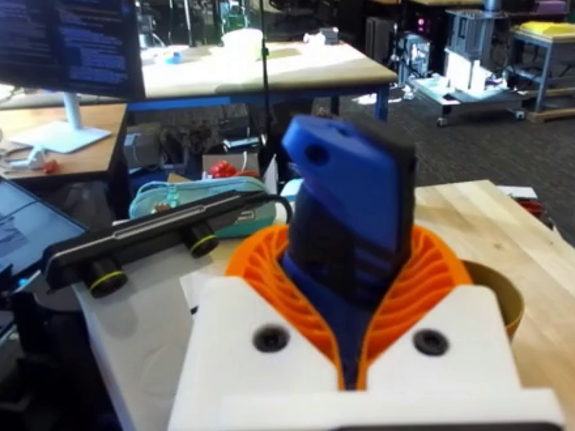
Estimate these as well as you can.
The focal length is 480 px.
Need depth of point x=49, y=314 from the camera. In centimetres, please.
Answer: 30
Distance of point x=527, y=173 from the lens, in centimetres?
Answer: 307
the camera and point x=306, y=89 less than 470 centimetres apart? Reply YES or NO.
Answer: YES.
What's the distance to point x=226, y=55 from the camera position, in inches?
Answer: 108
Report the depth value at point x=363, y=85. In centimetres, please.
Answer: 237
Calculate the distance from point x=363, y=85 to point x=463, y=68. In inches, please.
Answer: 93
